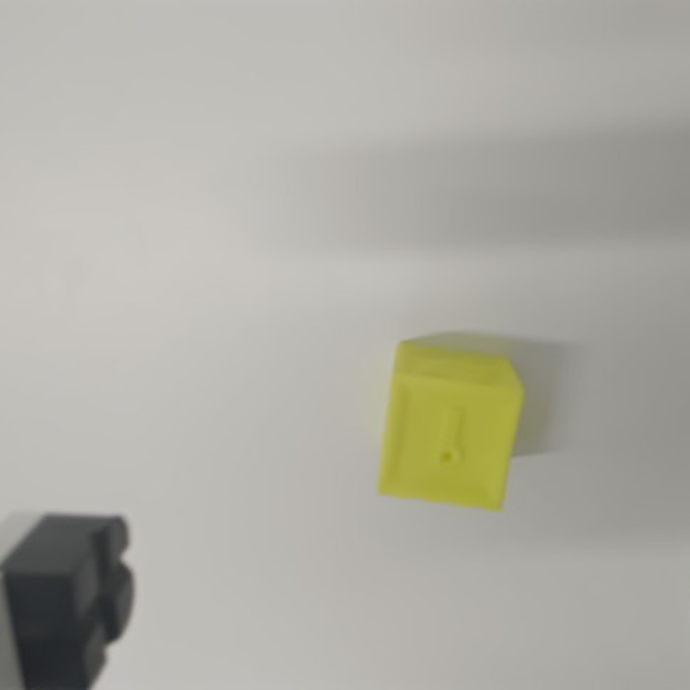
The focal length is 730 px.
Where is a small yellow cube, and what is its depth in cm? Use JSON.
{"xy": [457, 401], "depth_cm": 29.6}
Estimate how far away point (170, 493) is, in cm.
36.1
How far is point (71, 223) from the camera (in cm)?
32.7
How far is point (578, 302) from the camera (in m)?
0.34
